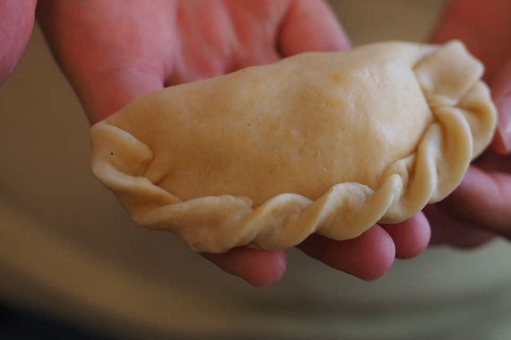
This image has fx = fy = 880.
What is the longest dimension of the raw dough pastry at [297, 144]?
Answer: ~0.113 m
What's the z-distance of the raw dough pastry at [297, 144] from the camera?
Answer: ~0.247 m
